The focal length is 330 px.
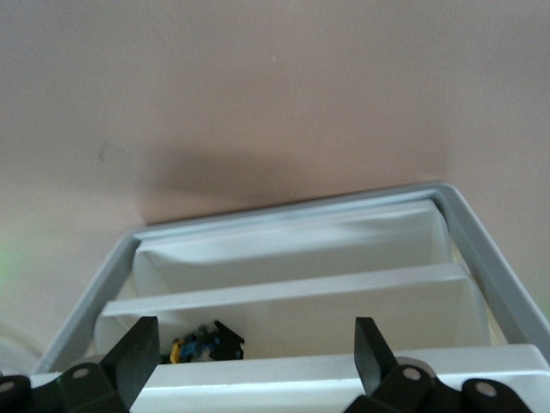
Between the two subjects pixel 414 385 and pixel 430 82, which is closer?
pixel 414 385

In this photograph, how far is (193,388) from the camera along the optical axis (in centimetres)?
16.8

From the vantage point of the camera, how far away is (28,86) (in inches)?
9.45

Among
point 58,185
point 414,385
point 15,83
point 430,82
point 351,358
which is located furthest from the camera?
point 58,185

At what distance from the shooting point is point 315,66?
8.45 inches

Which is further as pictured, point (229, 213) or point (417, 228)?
point (229, 213)

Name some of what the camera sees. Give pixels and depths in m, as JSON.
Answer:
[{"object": "drawer", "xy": [292, 288], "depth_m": 0.218}]

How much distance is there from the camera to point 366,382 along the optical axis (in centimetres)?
13.1

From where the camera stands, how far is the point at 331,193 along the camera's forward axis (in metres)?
0.27

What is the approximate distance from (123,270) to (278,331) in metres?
0.14

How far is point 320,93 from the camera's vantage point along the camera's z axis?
0.738 feet

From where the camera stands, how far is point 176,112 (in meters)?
0.24

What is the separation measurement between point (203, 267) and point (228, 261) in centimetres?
2.5

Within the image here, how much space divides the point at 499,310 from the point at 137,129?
0.27m

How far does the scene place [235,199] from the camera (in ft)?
0.94

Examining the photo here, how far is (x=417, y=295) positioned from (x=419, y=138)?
0.364 ft

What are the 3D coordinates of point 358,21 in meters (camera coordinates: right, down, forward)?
(0.048, -0.113, 0.197)

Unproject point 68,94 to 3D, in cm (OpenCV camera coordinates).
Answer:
(-15.3, -8.4, 24.1)
